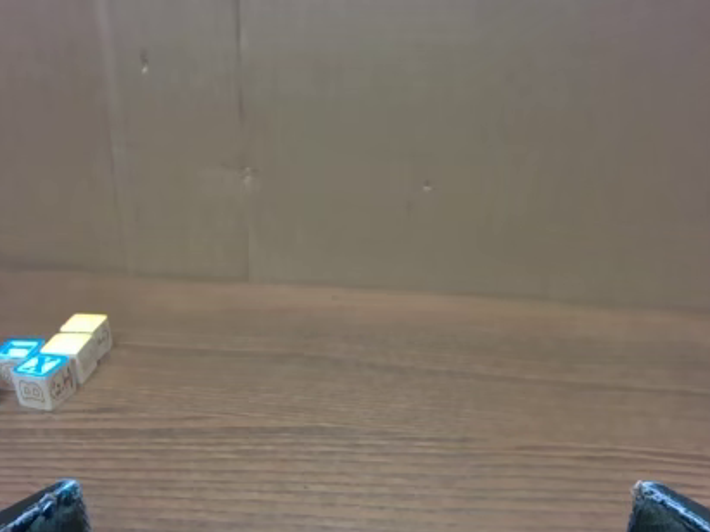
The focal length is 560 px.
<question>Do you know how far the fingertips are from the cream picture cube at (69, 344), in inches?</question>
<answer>Around 16.3 inches</answer>
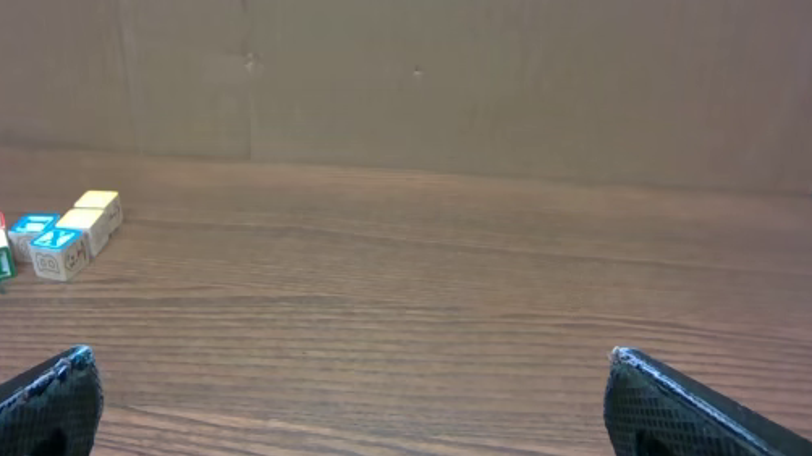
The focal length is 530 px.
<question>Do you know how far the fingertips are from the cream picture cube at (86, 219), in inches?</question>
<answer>Around 16.2 inches</answer>
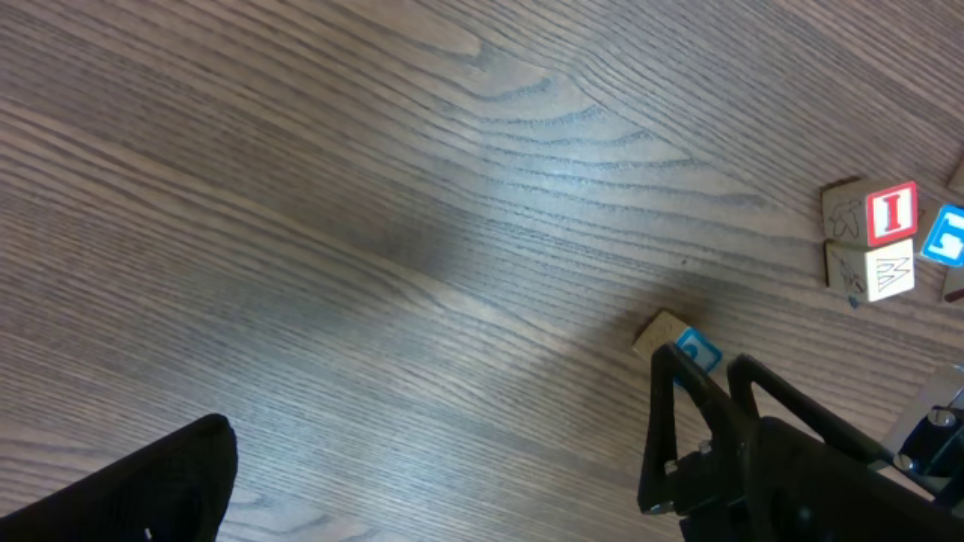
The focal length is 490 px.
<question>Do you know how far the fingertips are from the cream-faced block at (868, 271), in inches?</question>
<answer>Around 11.2 inches</answer>
